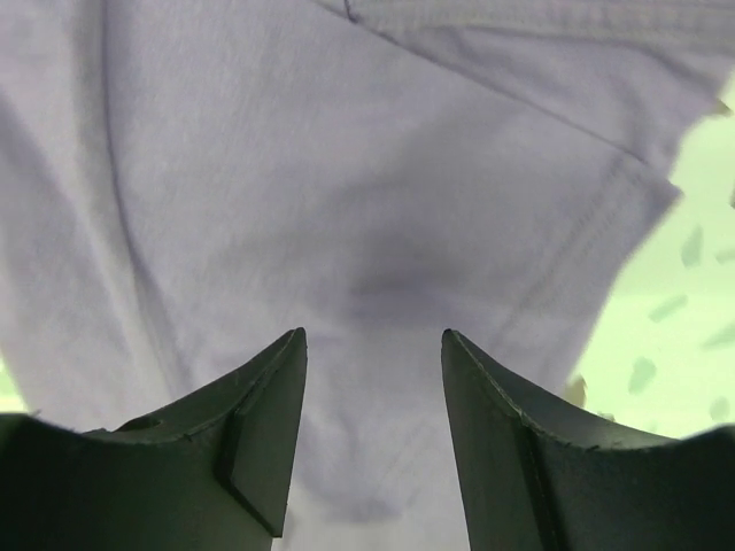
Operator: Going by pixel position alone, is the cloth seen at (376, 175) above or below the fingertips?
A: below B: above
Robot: B
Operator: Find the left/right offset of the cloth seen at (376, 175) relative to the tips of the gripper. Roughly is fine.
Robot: 1 millimetre to the right.
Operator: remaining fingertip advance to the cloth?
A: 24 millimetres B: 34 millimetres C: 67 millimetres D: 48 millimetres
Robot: D
